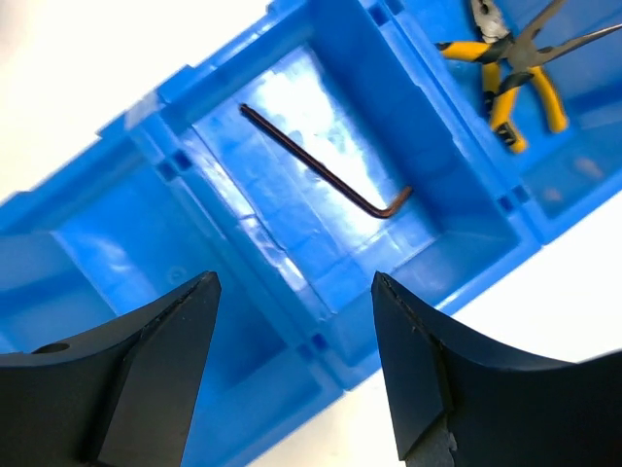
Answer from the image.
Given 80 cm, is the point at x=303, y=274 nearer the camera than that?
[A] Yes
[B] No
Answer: A
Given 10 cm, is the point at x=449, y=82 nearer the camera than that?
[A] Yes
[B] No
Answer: B
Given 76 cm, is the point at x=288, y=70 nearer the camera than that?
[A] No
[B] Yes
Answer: B
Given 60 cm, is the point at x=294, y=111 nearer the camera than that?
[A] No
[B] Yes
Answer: B
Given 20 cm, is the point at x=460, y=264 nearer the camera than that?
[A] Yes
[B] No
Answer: B
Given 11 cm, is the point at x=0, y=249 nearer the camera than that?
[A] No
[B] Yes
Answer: A
